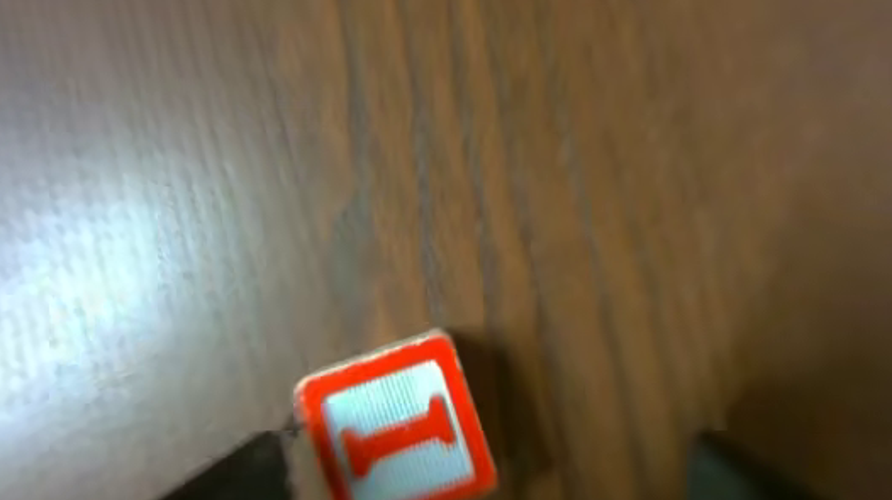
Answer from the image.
the red-bordered block side relative to gripper (left/right): left
wrist-cam vertical offset from the gripper's centerline to the red-bordered block (m; use signs: + is up): 0.008
the red-bordered block approach depth from the jaw tips (m): 0.007
